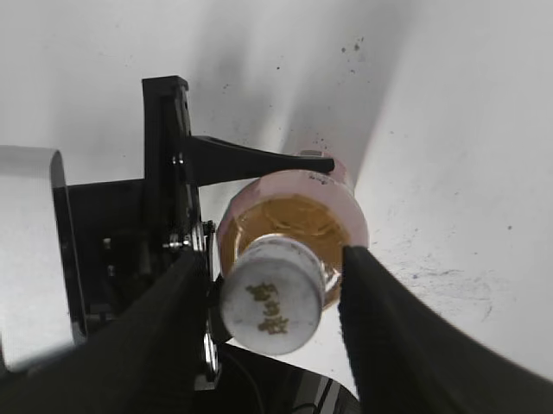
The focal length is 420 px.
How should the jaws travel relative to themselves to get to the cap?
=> Left: 0.1 cm / down: 0.2 cm / back: 0.6 cm.
